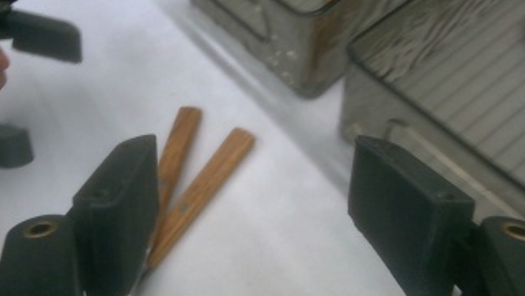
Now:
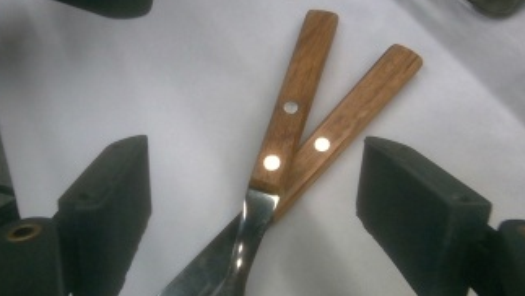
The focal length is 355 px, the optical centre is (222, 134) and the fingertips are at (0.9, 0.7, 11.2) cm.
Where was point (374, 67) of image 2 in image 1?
[221, 146]
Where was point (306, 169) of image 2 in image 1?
[171, 228]
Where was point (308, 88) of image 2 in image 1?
[172, 168]
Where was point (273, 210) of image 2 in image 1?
[145, 264]
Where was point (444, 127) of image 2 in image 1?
[273, 184]
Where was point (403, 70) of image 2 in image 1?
[239, 147]
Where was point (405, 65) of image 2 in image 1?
[240, 143]
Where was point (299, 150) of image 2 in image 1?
[168, 214]
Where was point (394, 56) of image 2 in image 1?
[233, 136]
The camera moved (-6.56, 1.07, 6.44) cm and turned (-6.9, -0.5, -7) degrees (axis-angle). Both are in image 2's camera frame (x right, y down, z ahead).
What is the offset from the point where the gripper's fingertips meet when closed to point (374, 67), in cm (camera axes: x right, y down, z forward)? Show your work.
Match in image 1: (221, 146)
Lens distortion: small
With the camera's turn undone = (221, 146) rotated by (6.9, 0.5, 7) degrees = (225, 103)
Parallax in x = 225 - 374 = -149 px
Pixels from centre = 225 - 222 = 3 px
Depth = (focal length · move right - pixels from centre · move ahead) / parallax = (355 · (-6.56) - 3 · 6.44) / (-149) = (-2328.8 - 19.32) / (-149) = -2348.12 / (-149) = 15.8 cm
Right of the camera = (x - centre x) · depth / focal length = (374 - 222) · 15.8 / 355 = 6.8 cm
Down from the camera = (y - centre y) · depth / focal length = (67 - 134) · 15.8 / 355 = -3.0 cm
From the fingertips = (right, down, depth) - fingertips = (6.8, -3.0, 15.8) - (0.9, 0.7, 11.2) = (5.9, -3.7, 4.6) cm
Between the fingers? no
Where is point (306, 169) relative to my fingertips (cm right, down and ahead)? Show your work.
Match in image 1: (171, 228)
Lens distortion: small
With the camera's turn undone = (171, 228) rotated by (6.9, 0.5, 7) degrees = (167, 177)
Parallax in x = 167 - 306 = -139 px
Pixels from centre = 167 - 222 = -55 px
Depth = (focal length · move right - pixels from centre · move ahead) / parallax = (355 · (-6.56) - (-55) · 6.44) / (-139) = (-2328.8 - (-354.2)) / (-139) = -1974.6 / (-139) = 14.2 cm
Right of the camera = (x - centre x) · depth / focal length = (306 - 222) · 14.2 / 355 = 3.4 cm
Down from the camera = (y - centre y) · depth / focal length = (169 - 134) · 14.2 / 355 = 1.4 cm
From the fingertips = (right, down, depth) - fingertips = (3.4, 1.4, 14.2) - (0.9, 0.7, 11.2) = (2.5, 0.7, 3.0) cm
Between the fingers? no
